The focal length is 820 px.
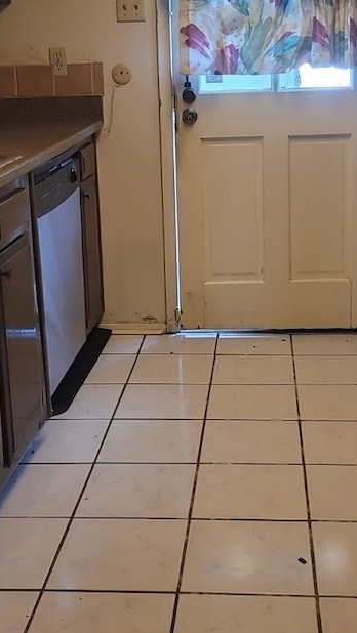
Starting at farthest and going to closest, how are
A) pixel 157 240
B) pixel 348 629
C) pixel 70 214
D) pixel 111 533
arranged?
pixel 157 240 > pixel 70 214 > pixel 111 533 > pixel 348 629

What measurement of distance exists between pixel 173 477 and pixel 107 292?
123 cm

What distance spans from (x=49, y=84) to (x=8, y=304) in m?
1.33

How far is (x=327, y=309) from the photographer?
3.34 meters

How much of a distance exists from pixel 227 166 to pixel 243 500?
1455 millimetres

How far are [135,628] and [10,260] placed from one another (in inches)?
36.7

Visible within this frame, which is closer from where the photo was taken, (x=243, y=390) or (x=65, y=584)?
(x=65, y=584)

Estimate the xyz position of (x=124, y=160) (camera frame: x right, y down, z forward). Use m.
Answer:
(-0.21, -0.62, 3.21)

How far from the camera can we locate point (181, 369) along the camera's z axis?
3.06 meters

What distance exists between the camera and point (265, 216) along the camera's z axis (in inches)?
128

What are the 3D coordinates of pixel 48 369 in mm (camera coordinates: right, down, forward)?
(-402, 160, 2584)

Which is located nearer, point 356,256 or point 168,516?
point 168,516

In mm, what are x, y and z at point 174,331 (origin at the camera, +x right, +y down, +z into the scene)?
(-14, 57, 3411)

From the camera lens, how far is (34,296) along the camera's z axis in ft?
7.83

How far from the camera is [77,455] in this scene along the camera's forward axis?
248 centimetres

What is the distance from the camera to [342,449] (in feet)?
8.01

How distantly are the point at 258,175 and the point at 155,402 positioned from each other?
1006 millimetres

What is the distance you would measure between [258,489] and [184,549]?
0.32 metres

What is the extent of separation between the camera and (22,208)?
2229mm

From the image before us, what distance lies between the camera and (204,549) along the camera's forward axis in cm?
201

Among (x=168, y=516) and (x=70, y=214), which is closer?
(x=168, y=516)

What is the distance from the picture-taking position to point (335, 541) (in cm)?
202

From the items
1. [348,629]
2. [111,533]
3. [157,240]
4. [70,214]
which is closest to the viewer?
[348,629]
